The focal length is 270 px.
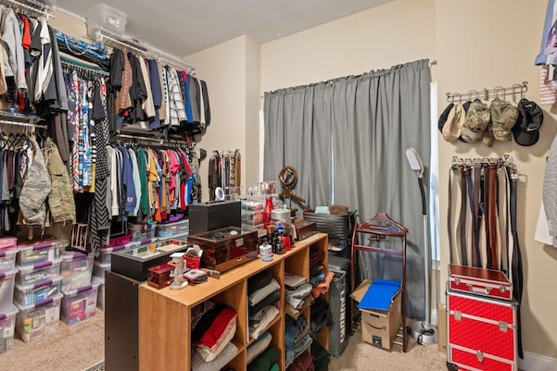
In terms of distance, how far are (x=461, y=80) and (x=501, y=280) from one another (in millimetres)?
1449

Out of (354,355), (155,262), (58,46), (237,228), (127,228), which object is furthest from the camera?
(127,228)

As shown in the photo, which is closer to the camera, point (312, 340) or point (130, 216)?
point (312, 340)

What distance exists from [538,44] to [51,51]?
3.63 meters

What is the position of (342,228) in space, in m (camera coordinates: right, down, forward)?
(0.59, 0.39, 2.49)

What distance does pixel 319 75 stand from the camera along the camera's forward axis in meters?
3.04

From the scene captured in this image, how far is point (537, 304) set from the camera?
5.97ft

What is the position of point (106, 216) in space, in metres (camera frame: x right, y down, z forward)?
(-1.60, 0.29, 2.60)

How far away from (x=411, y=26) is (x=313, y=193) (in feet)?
6.03

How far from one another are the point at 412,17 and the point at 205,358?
3048 millimetres

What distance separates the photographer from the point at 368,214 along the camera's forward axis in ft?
8.76

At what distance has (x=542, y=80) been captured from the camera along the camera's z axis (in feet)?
5.67

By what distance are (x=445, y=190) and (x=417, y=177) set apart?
31 cm

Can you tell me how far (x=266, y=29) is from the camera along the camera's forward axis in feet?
10.2

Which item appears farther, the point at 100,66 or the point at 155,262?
the point at 100,66

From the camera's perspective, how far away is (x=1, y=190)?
2095 mm

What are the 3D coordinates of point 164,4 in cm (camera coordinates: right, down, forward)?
(-109, -174, 266)

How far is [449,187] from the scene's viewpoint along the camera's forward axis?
82.6 inches

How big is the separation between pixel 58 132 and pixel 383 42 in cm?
303

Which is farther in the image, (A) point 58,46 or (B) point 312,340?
(A) point 58,46

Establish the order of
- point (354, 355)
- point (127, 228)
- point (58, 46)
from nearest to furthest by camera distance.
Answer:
point (354, 355) < point (58, 46) < point (127, 228)

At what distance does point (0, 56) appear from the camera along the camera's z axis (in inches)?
78.8

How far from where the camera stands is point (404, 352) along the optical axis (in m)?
2.03
